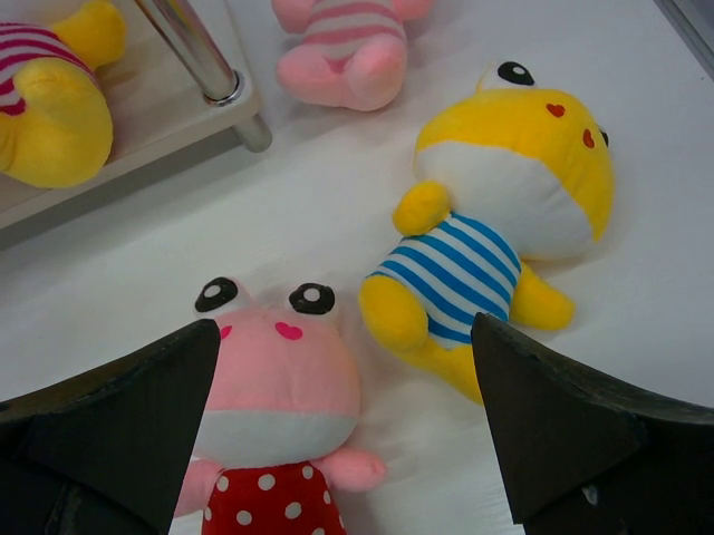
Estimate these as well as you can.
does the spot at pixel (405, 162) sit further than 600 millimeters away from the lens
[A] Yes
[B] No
B

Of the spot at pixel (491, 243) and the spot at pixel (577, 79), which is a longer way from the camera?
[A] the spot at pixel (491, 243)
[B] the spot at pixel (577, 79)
B

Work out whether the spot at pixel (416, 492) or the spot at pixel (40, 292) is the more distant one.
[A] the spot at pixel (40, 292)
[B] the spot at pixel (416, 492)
A

